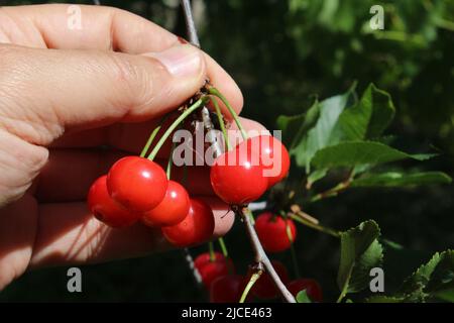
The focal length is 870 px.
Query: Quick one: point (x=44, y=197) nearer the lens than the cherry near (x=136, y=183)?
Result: No.
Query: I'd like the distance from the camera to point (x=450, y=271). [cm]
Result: Maybe 30.5 cm.
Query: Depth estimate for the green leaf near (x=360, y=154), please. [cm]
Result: Somewhere near 34.7 cm.
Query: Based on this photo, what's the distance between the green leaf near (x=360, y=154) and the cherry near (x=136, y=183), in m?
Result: I'd say 0.095 m.
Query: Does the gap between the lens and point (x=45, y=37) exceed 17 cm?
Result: Yes.
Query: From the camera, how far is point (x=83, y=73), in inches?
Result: I'd say 12.8 in.
